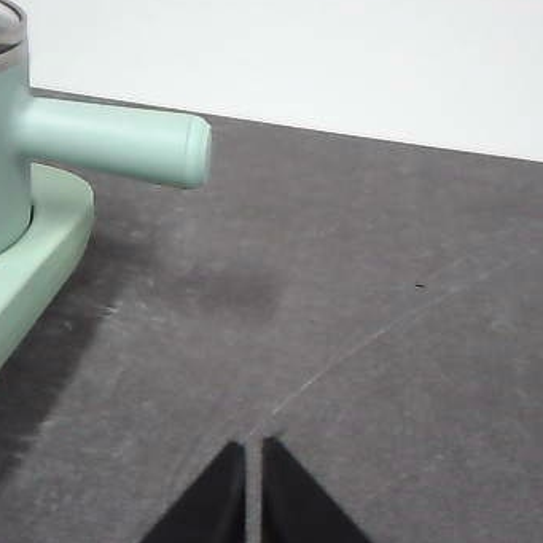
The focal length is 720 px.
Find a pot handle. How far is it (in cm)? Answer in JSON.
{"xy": [118, 140], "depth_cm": 30.1}
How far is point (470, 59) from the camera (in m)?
0.67
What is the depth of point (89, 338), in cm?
36.8
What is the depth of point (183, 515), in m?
0.09
